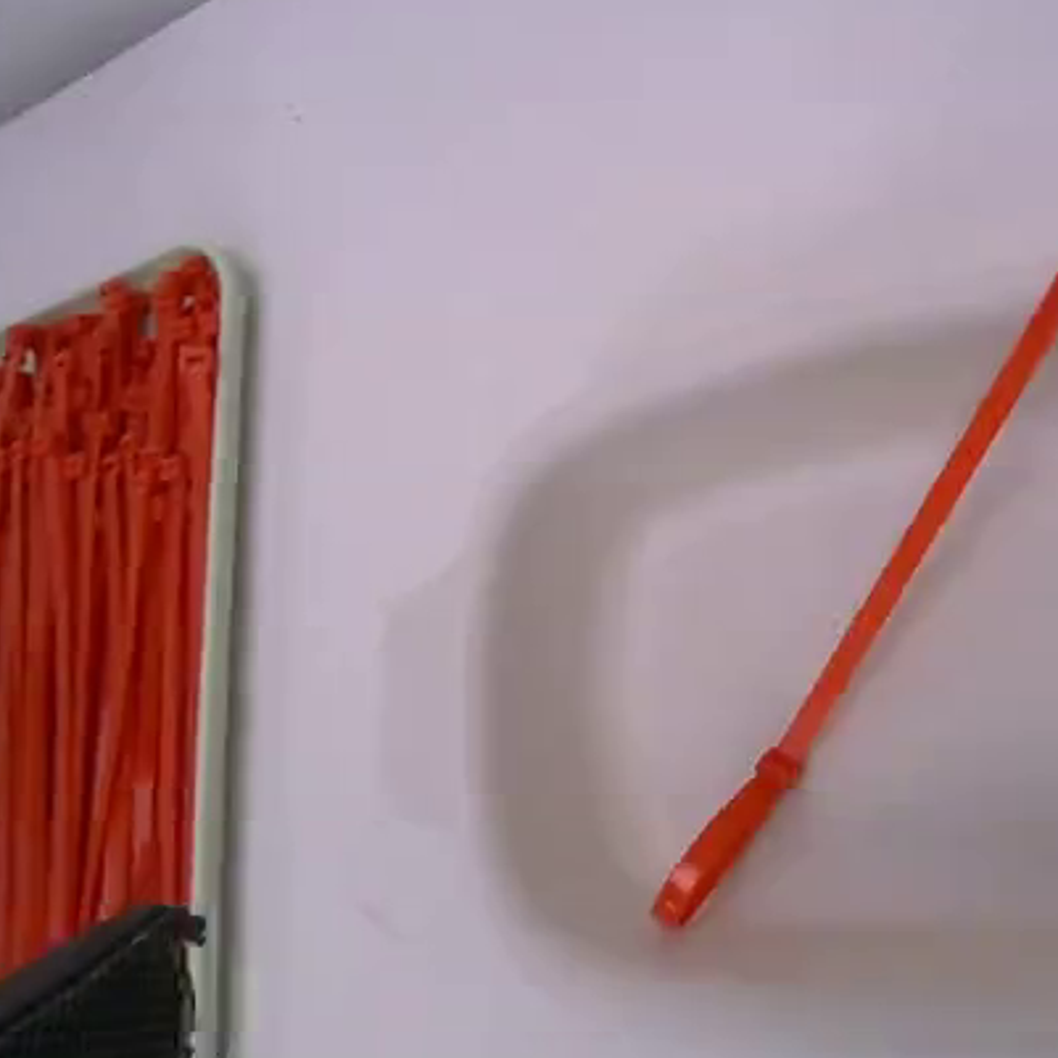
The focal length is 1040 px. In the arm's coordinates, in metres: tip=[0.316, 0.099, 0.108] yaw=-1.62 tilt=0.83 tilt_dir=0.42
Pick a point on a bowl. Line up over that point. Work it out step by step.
Bowl: at (602, 806)
Spot straight below the gripper: (995, 898)
Gap right in the image ≈ -0.092 m
Gap up in the image ≈ 0.022 m
Image right, in the arm's axes = (cos(yaw), sin(yaw)) = (cos(-1.62), sin(-1.62)) = (-0.049, -0.999)
Image up, in the arm's axes = (-sin(yaw), cos(yaw)) = (0.999, -0.049)
Move = gap right × image right + gap up × image up = -0.092 × (-0.049, -0.999) + 0.022 × (0.999, -0.049) = (0.026, 0.091) m
Target = tip + move = (0.316, 0.099) + (0.026, 0.091) = (0.342, 0.190) m
Length of the move = √(0.026² + 0.091²) = 0.095 m
Already lined up (within 0.02 m)? 0.095 ≥ 0.02, so no
